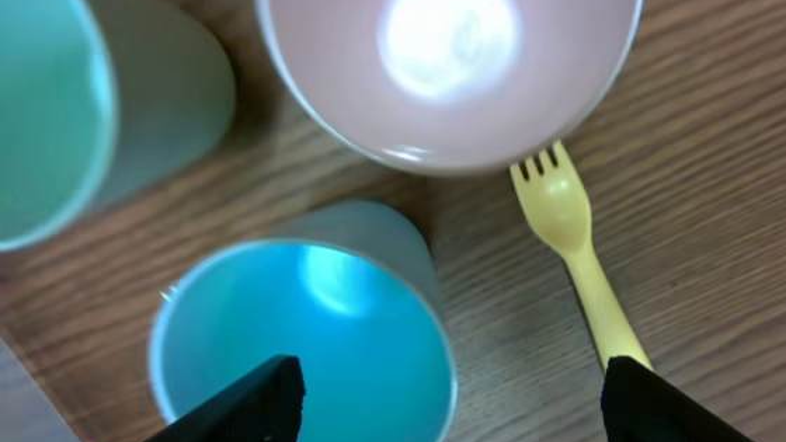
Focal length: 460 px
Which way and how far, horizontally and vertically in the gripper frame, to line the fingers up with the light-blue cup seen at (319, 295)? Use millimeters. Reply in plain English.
Aligning the claw with the light-blue cup seen at (319, 295) in the gripper frame takes 55 mm left and 41 mm down.

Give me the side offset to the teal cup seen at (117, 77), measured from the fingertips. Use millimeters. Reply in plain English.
Centering the tool tip on the teal cup seen at (117, 77) calls for a sideways translation of 70 mm left.

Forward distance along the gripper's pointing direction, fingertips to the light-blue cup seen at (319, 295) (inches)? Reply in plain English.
Along the tool axis, the light-blue cup seen at (319, 295) sits beyond the tool tip by 3.6 in.

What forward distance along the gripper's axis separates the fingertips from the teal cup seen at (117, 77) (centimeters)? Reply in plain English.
Measured along the approach axis, the fingertips are short of the teal cup seen at (117, 77) by 2.7 cm.

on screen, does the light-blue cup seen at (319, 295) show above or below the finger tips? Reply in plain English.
In the picture, the light-blue cup seen at (319, 295) is above the finger tips.

